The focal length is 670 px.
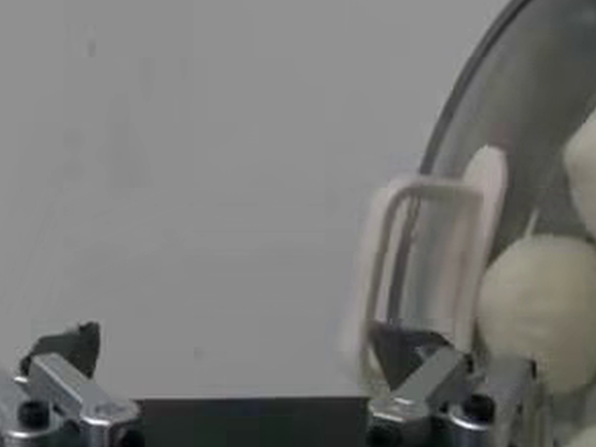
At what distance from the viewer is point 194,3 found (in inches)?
21.50

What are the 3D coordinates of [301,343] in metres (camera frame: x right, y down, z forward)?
(0.000, 0.097, 0.558)

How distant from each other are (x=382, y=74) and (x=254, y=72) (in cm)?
11.0

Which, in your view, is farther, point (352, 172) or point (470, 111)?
point (352, 172)

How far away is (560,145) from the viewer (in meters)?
0.364

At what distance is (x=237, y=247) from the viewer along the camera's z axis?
1.804ft

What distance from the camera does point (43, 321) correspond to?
20.35 inches

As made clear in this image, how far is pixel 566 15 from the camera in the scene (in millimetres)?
321

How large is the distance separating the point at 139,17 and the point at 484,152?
31.1 cm

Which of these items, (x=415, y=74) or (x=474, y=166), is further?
(x=415, y=74)

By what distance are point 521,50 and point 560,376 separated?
0.520ft

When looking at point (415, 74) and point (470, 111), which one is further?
point (415, 74)

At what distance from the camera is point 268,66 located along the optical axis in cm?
55.8

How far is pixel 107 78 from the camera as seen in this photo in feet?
1.739

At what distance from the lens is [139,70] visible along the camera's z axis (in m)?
0.536

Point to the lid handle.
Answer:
[419,250]

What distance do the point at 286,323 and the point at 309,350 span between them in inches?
1.11

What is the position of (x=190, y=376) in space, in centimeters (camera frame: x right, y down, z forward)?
(-8.7, 12.2, 54.0)
